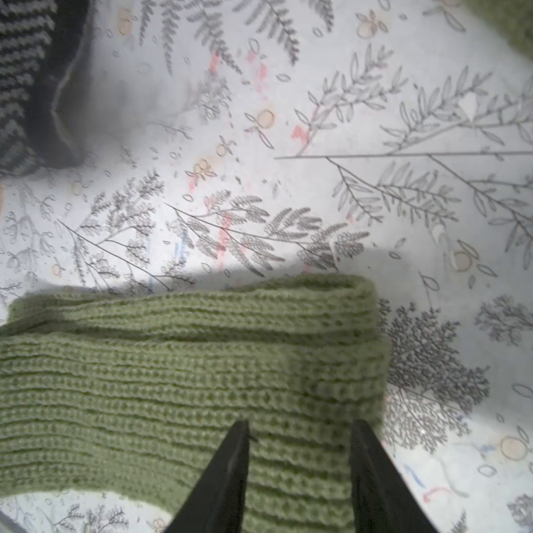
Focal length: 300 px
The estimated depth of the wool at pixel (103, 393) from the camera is 164 mm.
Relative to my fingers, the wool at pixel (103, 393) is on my left.
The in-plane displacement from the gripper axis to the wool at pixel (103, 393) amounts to 109 mm left and 44 mm down.
